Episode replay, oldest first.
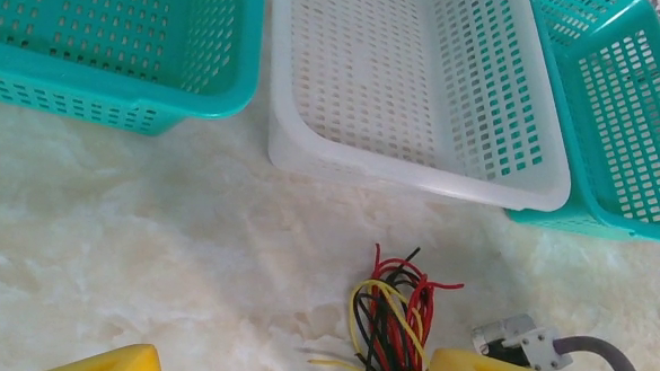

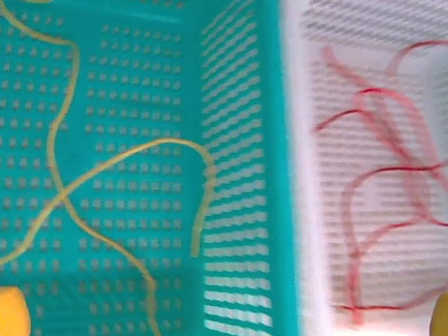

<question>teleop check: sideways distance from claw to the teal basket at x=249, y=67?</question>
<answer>1.5 cm to the right.</answer>
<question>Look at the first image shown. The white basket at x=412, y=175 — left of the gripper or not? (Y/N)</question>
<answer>N.</answer>
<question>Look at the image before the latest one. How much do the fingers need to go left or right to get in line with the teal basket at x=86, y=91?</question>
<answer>10.2 cm to the left.</answer>
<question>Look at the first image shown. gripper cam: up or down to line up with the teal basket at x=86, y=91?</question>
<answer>Up.</answer>
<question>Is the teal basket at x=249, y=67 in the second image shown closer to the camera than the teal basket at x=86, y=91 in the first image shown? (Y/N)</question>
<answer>N.</answer>
